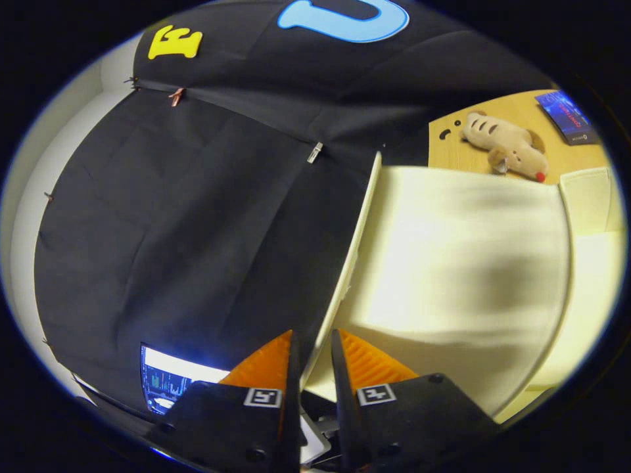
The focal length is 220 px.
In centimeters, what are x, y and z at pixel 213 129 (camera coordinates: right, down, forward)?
(-39.2, -48.5, 67.5)

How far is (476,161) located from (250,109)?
83.7cm

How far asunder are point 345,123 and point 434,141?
366 mm

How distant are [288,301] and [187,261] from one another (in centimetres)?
36.7

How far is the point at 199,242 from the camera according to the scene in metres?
0.614

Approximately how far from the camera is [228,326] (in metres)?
0.604

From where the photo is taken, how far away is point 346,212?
850mm

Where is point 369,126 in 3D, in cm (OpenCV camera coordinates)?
(21.5, -50.7, 73.9)

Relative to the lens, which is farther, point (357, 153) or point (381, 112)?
point (357, 153)

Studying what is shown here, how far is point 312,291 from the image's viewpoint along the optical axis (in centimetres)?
74.1

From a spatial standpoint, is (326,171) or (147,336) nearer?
(147,336)

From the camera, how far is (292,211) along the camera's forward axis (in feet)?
2.498

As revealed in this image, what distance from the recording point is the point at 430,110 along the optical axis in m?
0.561

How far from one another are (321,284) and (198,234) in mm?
464

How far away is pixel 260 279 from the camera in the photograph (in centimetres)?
67.8

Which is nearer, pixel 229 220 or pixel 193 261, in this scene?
pixel 193 261

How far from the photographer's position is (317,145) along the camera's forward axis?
2.750 feet
